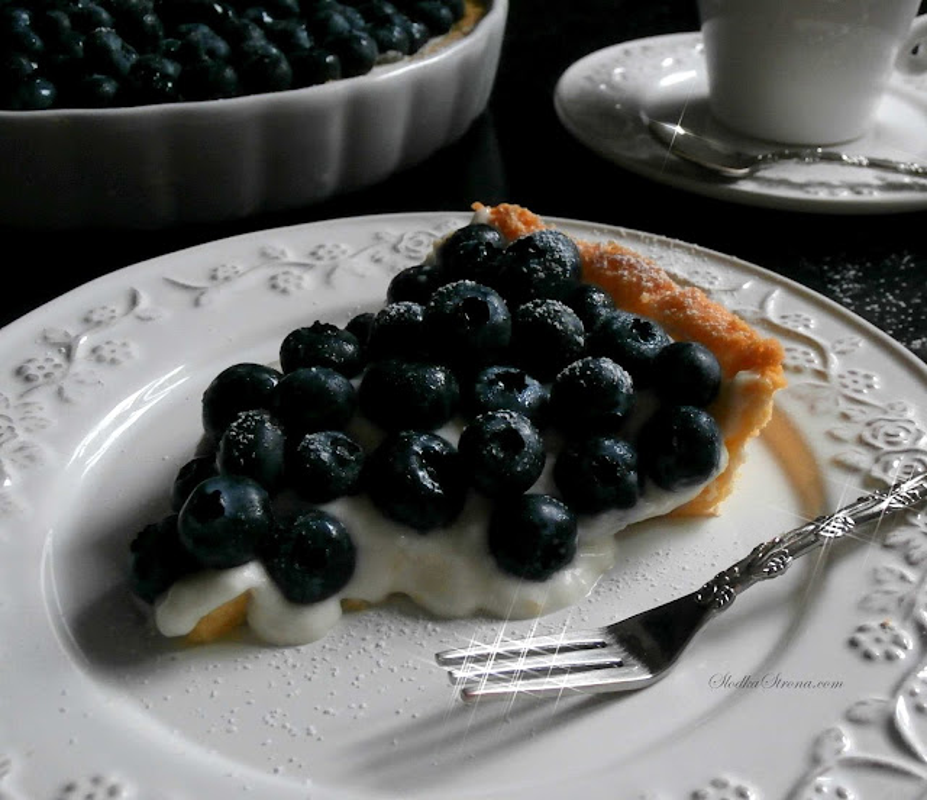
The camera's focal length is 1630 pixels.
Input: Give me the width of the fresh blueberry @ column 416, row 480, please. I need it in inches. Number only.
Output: 0.7
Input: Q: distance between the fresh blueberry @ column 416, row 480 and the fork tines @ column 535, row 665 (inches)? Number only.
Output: 1.5
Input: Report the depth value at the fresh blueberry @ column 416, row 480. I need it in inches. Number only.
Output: 10.8
